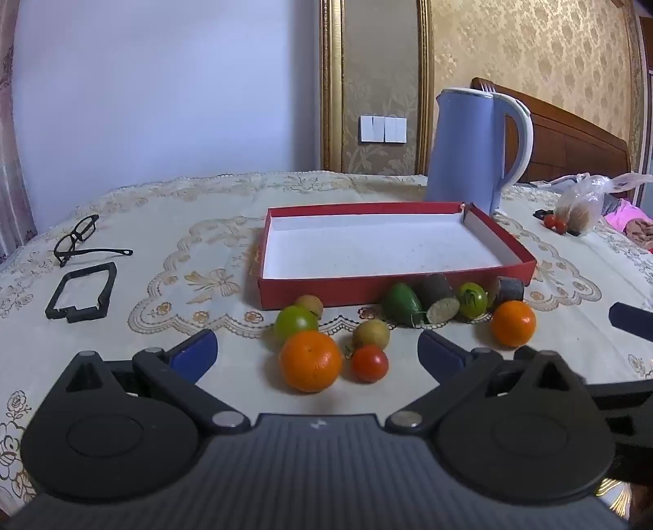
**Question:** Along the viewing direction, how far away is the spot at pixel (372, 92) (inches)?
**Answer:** 35.1in

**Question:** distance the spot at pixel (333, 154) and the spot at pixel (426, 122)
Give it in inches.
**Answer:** 14.5in

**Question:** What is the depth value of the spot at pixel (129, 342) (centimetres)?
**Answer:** 23.2cm

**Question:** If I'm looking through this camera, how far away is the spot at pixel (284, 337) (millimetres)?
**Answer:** 223mm

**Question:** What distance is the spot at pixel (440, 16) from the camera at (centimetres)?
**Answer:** 82.4cm

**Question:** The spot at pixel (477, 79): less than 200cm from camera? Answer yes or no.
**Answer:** yes

